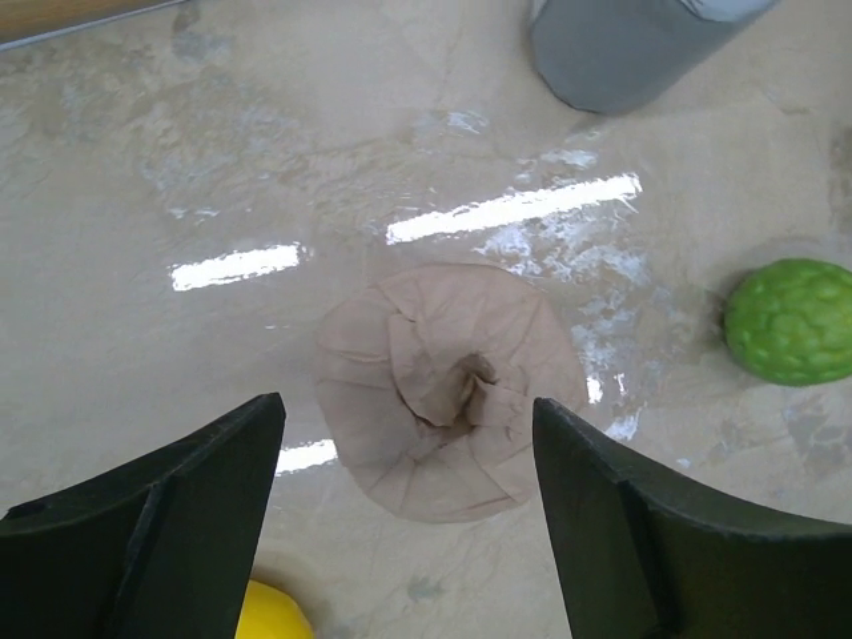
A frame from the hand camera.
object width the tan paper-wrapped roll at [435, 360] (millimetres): 99
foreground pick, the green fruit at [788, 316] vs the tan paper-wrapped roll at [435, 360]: tan paper-wrapped roll
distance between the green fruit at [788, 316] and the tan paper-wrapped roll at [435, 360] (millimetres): 201
